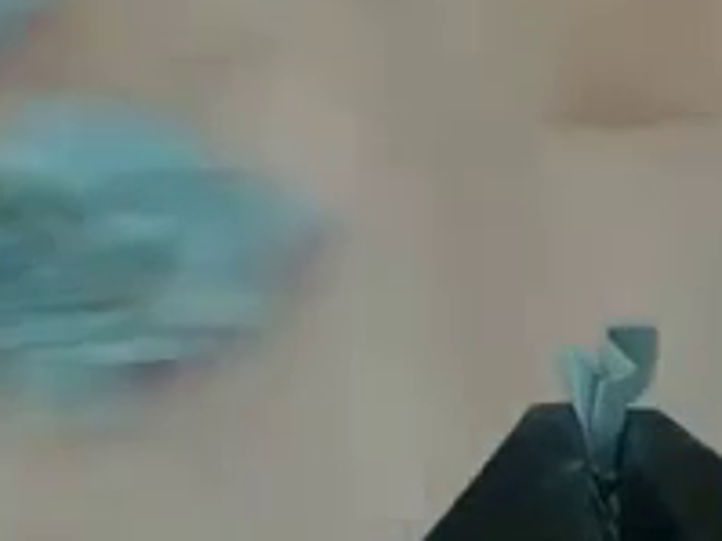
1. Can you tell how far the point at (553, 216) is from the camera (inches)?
8.4
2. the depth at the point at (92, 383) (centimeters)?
19.6
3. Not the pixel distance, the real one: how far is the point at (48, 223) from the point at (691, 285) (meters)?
0.112
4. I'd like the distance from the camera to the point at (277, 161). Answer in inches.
8.5
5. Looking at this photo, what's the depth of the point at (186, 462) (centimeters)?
19.2
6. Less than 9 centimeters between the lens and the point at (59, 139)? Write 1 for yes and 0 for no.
0
